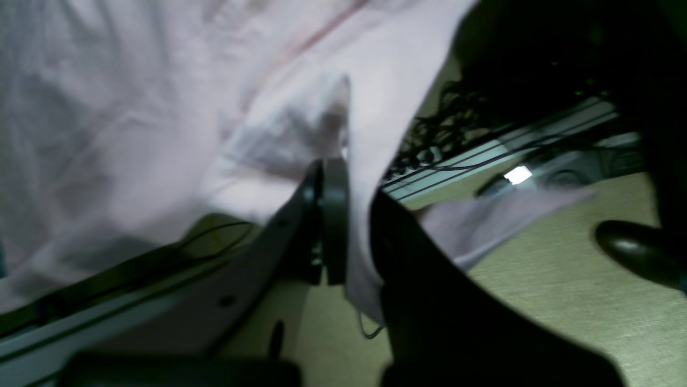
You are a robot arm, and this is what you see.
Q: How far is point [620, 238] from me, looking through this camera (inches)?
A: I'd say 26.8 in.
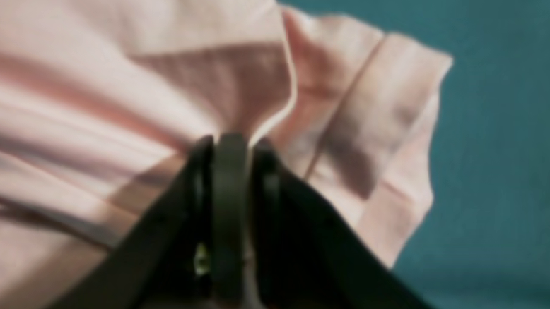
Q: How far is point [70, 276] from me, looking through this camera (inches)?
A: I'd say 4.0 in.
